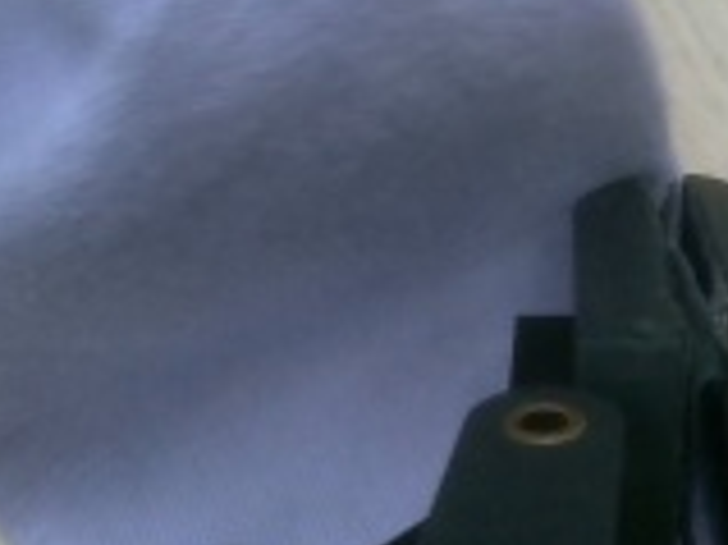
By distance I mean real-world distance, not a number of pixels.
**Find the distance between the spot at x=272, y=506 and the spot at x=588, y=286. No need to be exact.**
Roughly 0.04 m

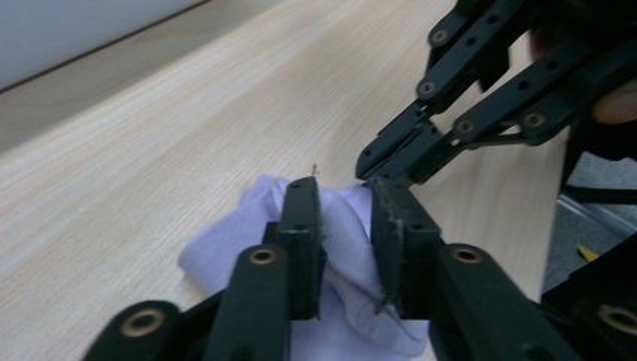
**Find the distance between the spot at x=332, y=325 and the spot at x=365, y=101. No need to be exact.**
Roughly 0.15 m

